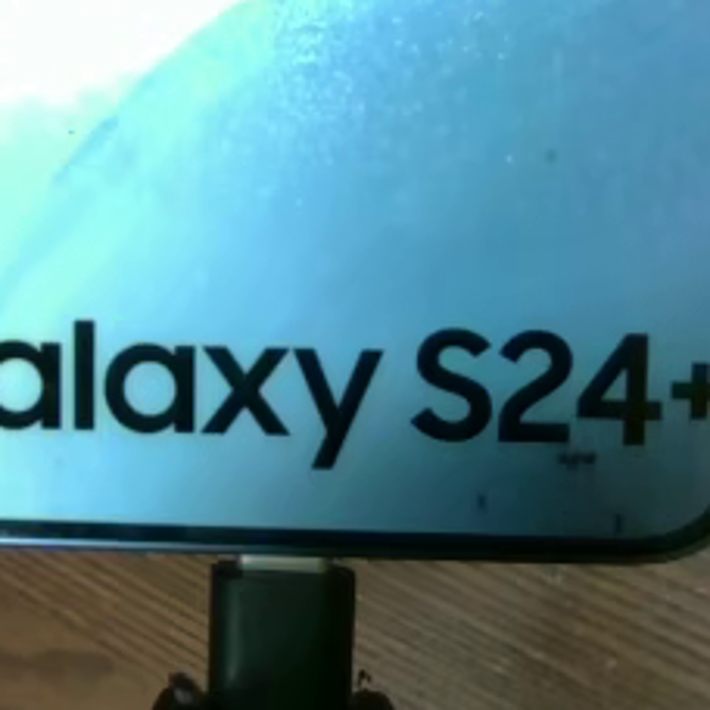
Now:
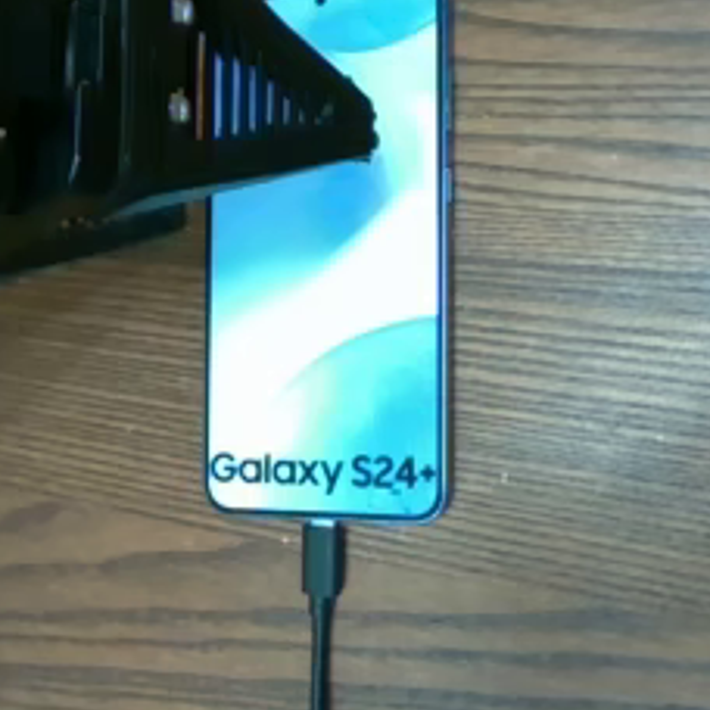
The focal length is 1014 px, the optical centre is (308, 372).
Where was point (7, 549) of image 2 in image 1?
[32, 695]
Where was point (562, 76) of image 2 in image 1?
out of view
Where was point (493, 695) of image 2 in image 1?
out of view
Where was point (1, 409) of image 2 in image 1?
hidden
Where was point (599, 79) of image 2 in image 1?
out of view
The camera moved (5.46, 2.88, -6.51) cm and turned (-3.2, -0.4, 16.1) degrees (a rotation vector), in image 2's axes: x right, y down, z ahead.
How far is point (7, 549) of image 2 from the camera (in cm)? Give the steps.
In image 1: (32, 695)
Lens distortion: small
Without the rotation = (32, 695) rotated by (3.2, 0.4, -16.1) degrees = (135, 695)
Parallax in y = 695 − 549 = 146 px
Pixels from centre = 695 − 372 = 323 px
Depth = (focal length × move down − pixels from centre × move ahead) ÷ parallax = (1014 × 2.88 − 323 × (-6.51)) ÷ 146 = (2920.32 − (-2102.73)) ÷ 146 = 5023.05 ÷ 146 = 34.4 cm
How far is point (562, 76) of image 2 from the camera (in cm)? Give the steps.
In image 1: out of view, so can't triangulate
Depth ≈ 28.1 cm
